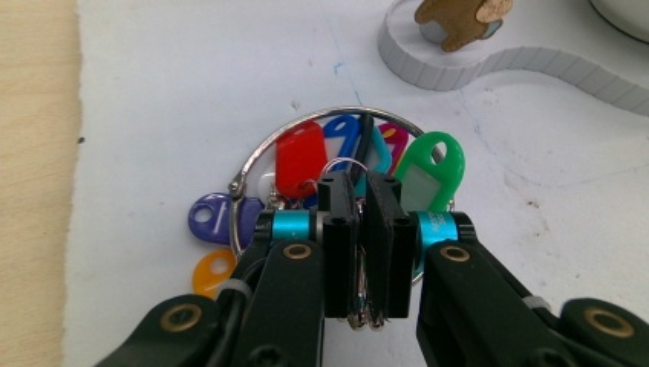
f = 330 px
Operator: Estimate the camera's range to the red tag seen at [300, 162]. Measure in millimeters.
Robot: 132
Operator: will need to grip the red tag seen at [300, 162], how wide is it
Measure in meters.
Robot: 0.019
